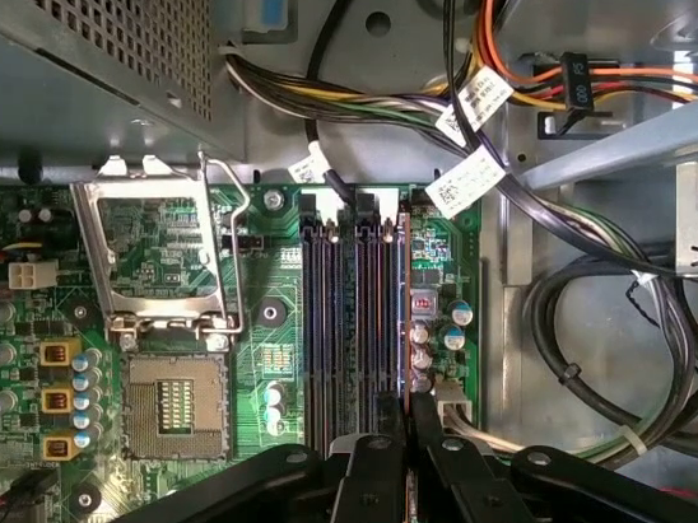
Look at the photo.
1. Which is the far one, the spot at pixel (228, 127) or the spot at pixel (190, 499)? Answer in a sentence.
The more distant is the spot at pixel (228, 127).
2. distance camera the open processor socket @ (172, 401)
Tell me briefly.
20.1 centimetres or so.
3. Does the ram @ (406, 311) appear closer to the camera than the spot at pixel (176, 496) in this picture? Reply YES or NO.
NO
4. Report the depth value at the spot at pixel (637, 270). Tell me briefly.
15.3 centimetres.
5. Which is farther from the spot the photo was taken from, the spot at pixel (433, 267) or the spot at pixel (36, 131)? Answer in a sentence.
The spot at pixel (433, 267) is further.
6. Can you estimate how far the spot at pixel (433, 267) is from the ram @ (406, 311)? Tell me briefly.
Just about 2.0 centimetres.
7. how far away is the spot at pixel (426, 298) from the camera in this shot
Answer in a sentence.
The spot at pixel (426, 298) sits about 18.8 centimetres away.
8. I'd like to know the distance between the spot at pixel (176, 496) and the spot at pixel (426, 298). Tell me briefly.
Around 11.7 centimetres, point to point.
